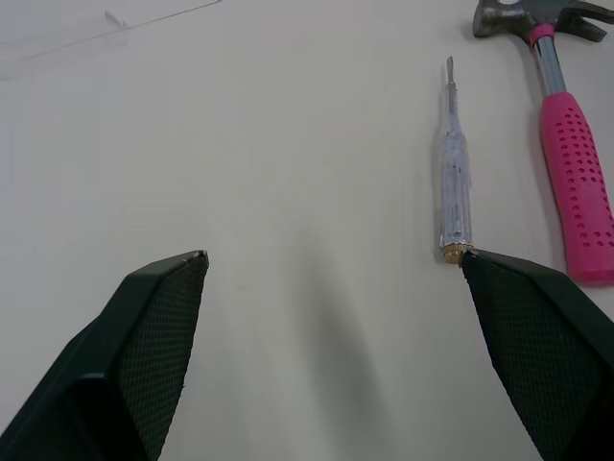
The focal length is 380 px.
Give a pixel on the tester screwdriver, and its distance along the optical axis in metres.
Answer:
[455, 203], 0.172 metres

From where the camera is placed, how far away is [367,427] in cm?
13.8

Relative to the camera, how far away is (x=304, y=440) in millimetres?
139

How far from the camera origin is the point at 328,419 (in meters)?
0.14

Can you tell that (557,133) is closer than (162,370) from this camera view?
No

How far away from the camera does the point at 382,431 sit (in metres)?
0.14

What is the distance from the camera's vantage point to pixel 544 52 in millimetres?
214

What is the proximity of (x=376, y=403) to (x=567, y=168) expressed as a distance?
13.5 centimetres

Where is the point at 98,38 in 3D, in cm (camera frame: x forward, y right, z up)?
(27.5, -15.2, 14.1)

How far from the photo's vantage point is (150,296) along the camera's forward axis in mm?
67

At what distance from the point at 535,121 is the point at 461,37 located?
0.259 ft

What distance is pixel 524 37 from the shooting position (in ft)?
0.74

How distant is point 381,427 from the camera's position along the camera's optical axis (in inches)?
5.38

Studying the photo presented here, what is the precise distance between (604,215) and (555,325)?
0.13 metres

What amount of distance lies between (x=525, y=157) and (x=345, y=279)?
0.374ft

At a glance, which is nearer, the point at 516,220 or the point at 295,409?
the point at 295,409

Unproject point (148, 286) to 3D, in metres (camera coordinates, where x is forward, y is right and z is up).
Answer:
(0.070, -0.029, -0.010)

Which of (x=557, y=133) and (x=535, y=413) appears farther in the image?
(x=557, y=133)
